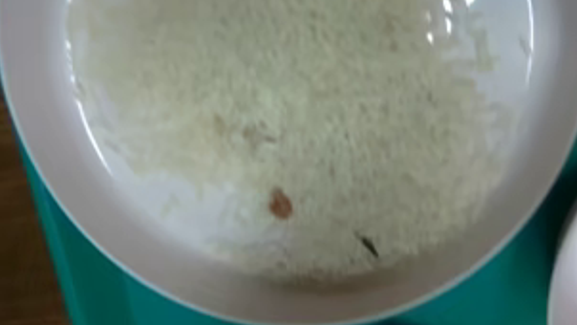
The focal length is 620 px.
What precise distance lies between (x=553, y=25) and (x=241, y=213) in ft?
0.40

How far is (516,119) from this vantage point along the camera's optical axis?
0.20 meters

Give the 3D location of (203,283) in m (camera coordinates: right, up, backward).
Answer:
(-0.029, -0.042, -0.219)

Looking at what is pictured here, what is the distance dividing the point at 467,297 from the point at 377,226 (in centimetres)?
4.3

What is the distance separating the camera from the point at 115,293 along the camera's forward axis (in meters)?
0.24

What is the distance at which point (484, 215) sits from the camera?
200 mm

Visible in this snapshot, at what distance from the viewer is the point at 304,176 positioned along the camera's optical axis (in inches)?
8.33

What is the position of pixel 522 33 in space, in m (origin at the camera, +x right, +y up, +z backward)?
(0.076, 0.042, -0.195)

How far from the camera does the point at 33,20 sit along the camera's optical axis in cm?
22.0

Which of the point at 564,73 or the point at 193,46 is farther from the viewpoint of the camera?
the point at 193,46

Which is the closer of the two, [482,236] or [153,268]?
[482,236]

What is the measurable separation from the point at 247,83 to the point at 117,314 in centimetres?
10.1

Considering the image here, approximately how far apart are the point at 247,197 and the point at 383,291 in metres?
0.06

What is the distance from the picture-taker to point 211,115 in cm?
21.7

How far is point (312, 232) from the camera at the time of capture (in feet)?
0.71

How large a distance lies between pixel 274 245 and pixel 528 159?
0.302 feet

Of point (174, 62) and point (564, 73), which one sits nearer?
point (564, 73)

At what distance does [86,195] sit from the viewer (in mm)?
223

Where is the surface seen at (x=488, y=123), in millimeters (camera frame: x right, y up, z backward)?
(66, 13, -199)

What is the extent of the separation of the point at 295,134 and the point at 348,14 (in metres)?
0.04

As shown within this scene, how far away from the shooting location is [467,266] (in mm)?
191
